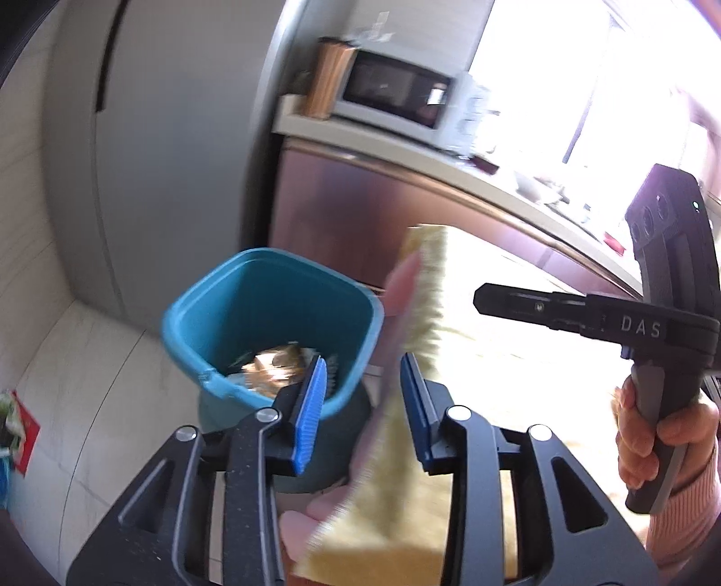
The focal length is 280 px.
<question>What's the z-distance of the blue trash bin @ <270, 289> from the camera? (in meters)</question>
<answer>roughly 0.352 m</answer>
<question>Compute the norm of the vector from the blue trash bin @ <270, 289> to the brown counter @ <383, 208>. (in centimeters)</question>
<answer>roughly 35.1 cm</answer>
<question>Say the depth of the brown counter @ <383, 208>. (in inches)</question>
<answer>roughly 23.6 in</answer>
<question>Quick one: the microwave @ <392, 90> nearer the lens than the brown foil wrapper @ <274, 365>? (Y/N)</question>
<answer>N</answer>
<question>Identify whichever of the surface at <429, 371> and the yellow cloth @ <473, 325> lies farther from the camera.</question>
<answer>the yellow cloth @ <473, 325></answer>
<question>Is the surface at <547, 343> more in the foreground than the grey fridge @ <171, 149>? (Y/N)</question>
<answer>Y</answer>
